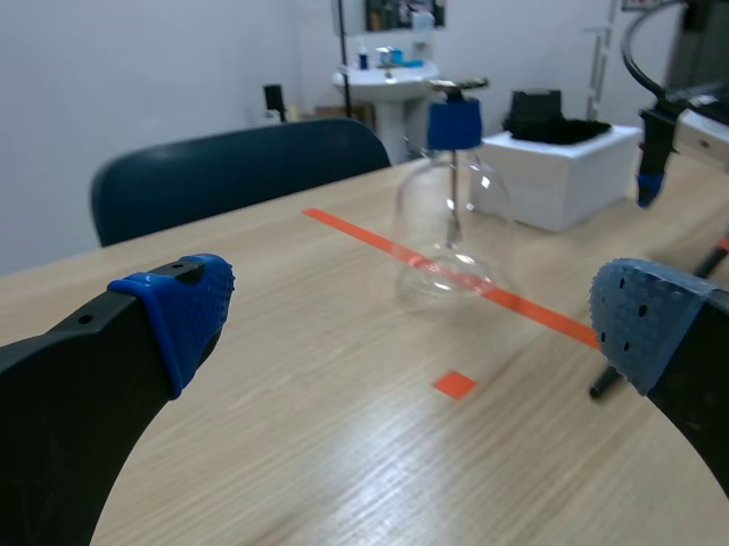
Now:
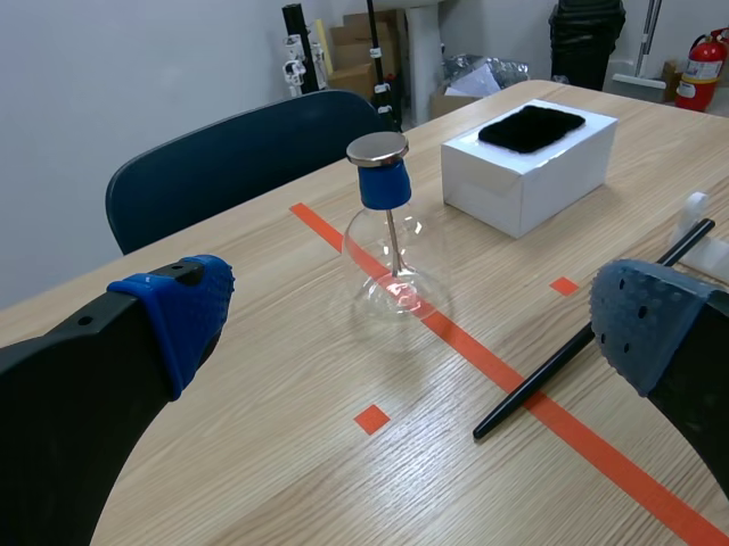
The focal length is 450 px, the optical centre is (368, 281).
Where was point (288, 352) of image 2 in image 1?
[329, 324]
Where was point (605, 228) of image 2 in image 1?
[643, 226]
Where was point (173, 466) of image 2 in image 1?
[190, 445]
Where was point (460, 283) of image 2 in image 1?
[513, 266]
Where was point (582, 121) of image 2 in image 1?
[609, 126]
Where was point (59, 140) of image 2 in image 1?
[15, 183]
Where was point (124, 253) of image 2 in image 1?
[104, 248]
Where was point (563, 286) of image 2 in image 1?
hidden
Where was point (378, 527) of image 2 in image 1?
[506, 499]
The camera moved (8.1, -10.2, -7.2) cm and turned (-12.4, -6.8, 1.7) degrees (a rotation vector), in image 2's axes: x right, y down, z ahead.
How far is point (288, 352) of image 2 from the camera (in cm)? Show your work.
Match in image 1: (329, 324)
Lens distortion: small
Without the rotation = (329, 324) rotated by (12.4, 6.8, -1.7) degrees = (383, 226)
Shift in y = 226 - 352 = -126 px
Pixels from centre = 226 - 281 = -55 px
Depth = (focal length * move down - pixels from centre * move ahead) / shift = (450 * (-10.2) - (-55) * (-7.2)) / (-126) = (-4590 - 396) / (-126) = -4986 / (-126) = 39.6 cm
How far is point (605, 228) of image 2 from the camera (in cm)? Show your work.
Match in image 1: (643, 226)
Lens distortion: small
Without the rotation = (643, 226) rotated by (12.4, 6.8, -1.7) degrees = (738, 102)
Shift in x = 738 - 605 = 133 px
Pixels from centre = 738 - 368 = 370 px
Depth = (focal length * move right - pixels from centre * move ahead) / shift = (450 * 8.1 - 370 * (-7.2)) / 133 = (3645 - (-2664)) / 133 = 6309 / 133 = 47.4 cm
